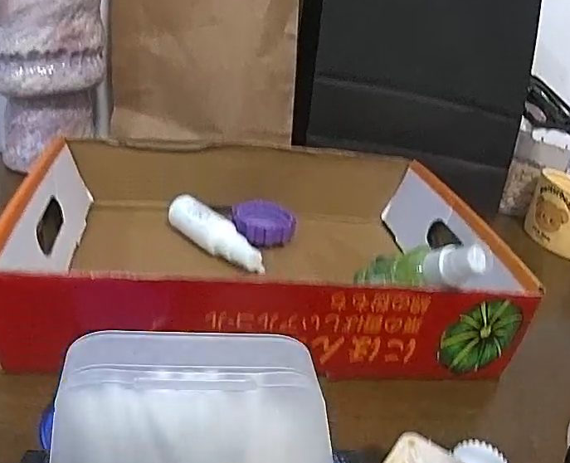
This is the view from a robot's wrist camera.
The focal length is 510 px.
In the depth comparison of point (5,228) and point (384,124), the closer one is point (5,228).
Between point (208,203) and point (281,458), the lens is nearest to point (281,458).
Point (220,230) is at a depth of thirty-nine centimetres.
From the viewpoint of this photo, point (221,0) is fifty-one centimetres away.
